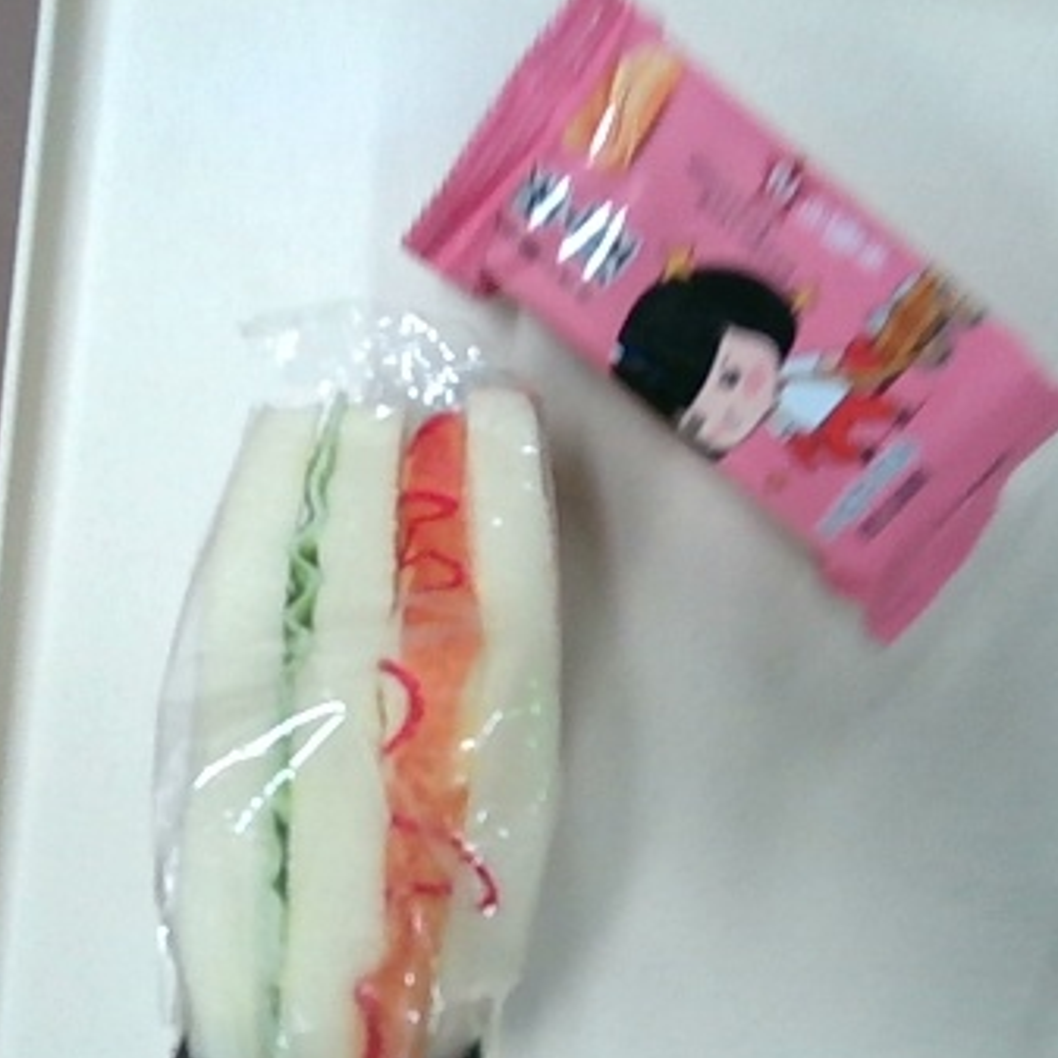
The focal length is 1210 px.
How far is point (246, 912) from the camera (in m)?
0.131
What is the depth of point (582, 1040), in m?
0.284
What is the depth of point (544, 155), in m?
0.208
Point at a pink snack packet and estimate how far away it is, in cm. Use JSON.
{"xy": [616, 199], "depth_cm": 20.5}
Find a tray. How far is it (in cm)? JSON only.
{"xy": [877, 890], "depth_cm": 26.4}
